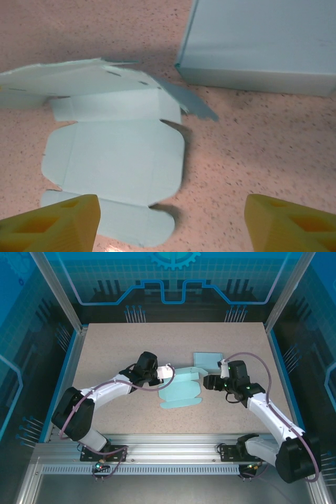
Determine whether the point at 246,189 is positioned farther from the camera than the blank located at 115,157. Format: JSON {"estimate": false}
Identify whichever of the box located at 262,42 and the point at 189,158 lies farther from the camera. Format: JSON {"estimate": "point at 189,158"}
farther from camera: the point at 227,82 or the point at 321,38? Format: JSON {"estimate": "point at 227,82"}
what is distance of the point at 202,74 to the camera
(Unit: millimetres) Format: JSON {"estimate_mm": 225}
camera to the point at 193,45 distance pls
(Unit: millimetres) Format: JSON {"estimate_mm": 223}
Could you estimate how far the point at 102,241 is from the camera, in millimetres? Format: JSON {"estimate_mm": 244}
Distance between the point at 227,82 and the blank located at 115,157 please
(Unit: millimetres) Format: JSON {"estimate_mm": 167}
